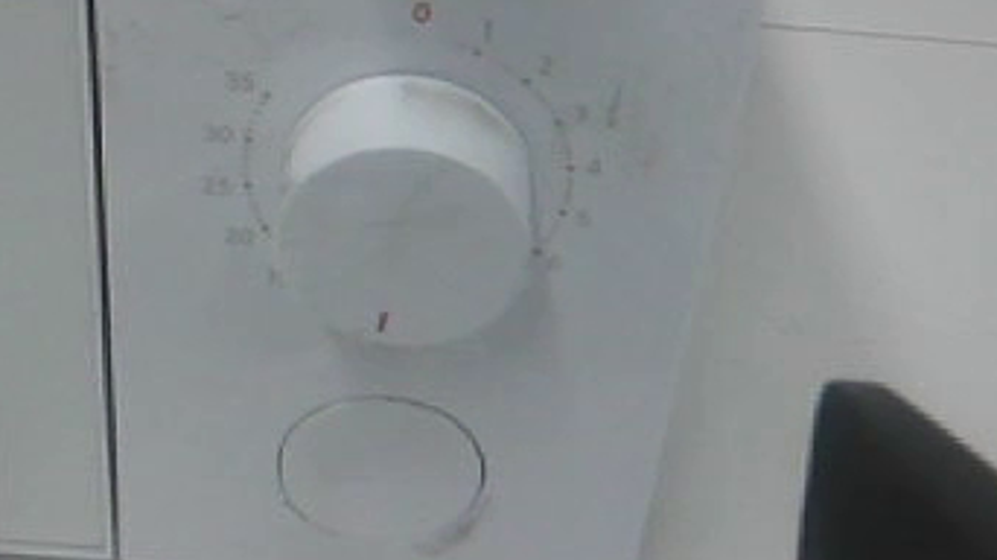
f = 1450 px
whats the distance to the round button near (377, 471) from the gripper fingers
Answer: approximately 13.2 centimetres
